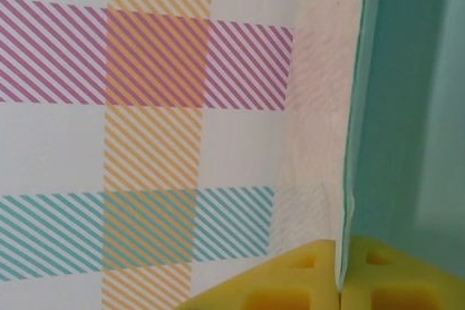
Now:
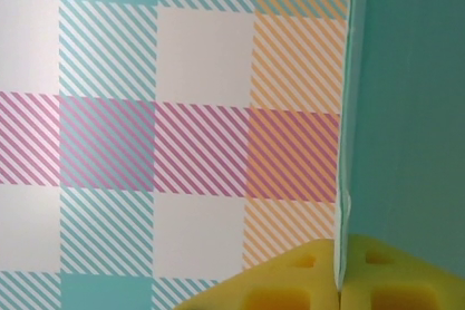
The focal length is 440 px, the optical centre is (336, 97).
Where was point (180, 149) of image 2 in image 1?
[22, 53]
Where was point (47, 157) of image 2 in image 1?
out of view
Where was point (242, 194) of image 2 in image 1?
[101, 101]
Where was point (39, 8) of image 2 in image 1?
out of view
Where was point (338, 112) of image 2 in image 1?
[205, 16]
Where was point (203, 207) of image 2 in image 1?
[55, 117]
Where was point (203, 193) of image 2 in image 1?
[54, 101]
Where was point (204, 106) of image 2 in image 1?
[51, 4]
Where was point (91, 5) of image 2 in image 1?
out of view
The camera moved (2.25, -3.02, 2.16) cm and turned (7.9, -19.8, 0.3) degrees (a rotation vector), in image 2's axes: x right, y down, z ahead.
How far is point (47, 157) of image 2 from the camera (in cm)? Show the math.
In image 1: out of view, so can't triangulate
Estimated depth ~ 41.0 cm
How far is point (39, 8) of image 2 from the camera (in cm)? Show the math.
In image 1: out of view, so can't triangulate
Estimated depth ~ 39.3 cm
